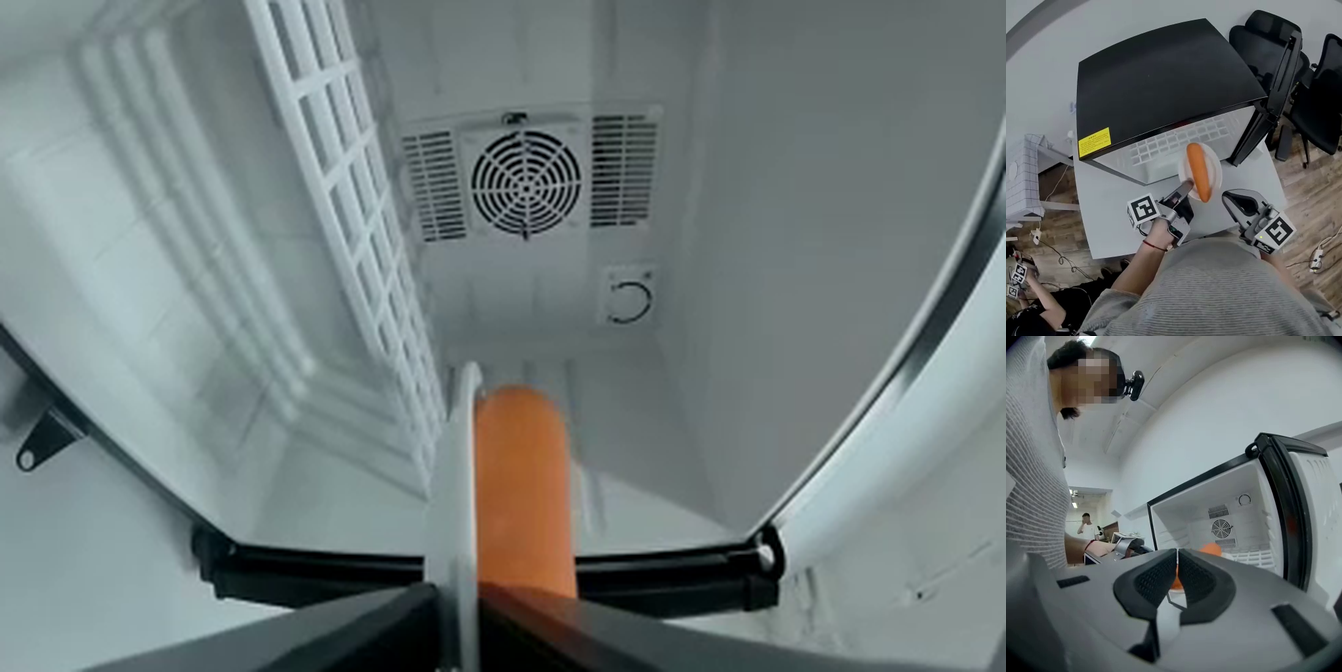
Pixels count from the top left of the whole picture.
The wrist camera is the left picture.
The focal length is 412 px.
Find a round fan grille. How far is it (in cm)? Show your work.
Pixel: (521, 183)
Opposite edges: (486, 221), (565, 143)
Span in pixels = √((565 - 486)² + (221 - 143)²) = 111 px
True span ≈ 8.8 cm
Depth = focal length · true span / span in pixels = 412 · 8.8 / 111 = 32.7 cm
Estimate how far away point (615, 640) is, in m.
0.071
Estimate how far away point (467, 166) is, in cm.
30.6
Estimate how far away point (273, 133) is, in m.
0.290
